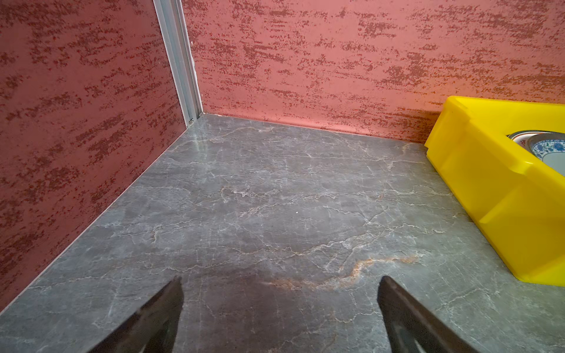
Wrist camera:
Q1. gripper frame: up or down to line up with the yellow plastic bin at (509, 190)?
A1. It's down in the gripper's frame.

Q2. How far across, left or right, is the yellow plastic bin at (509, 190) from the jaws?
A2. About 24.7 cm right, I think.

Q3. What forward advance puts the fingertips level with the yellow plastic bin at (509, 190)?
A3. Roughly 12.1 cm ahead of the tips.

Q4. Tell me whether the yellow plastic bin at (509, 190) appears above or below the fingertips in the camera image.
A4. The yellow plastic bin at (509, 190) appears above the fingertips in the camera image.

